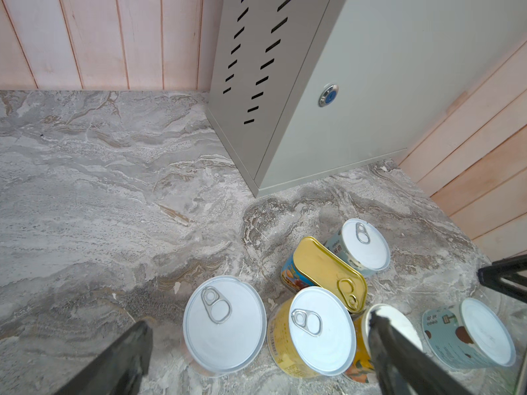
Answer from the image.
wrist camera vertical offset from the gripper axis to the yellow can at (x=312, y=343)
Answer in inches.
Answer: down by 4.7
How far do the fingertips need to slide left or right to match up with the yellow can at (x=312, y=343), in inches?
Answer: right by 2.1
